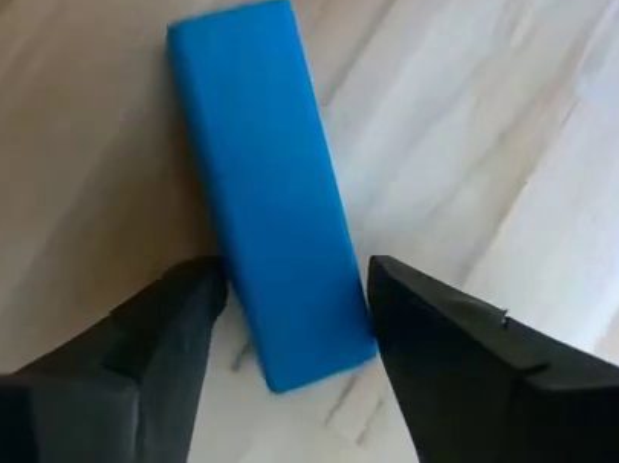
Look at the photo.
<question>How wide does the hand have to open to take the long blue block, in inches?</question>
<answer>0.9</answer>
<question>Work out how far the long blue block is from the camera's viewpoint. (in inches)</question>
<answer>3.5</answer>
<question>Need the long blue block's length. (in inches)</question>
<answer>2.8</answer>
